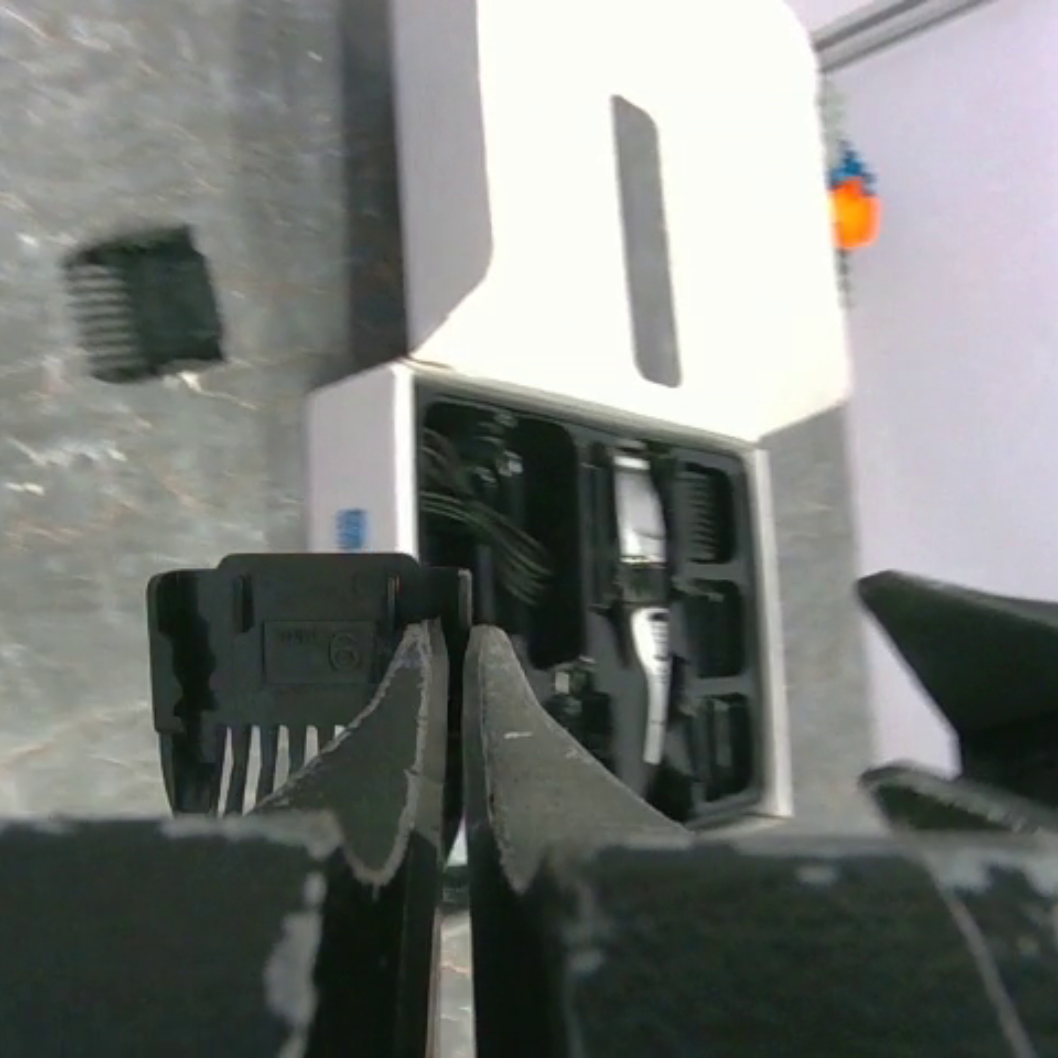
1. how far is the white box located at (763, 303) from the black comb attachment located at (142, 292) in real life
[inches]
Around 13.8 inches
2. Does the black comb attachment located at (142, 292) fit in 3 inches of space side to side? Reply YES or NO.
YES
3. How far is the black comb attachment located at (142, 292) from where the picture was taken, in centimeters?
Around 33.6 centimeters
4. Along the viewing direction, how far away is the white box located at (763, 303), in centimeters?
Around 53.9 centimeters
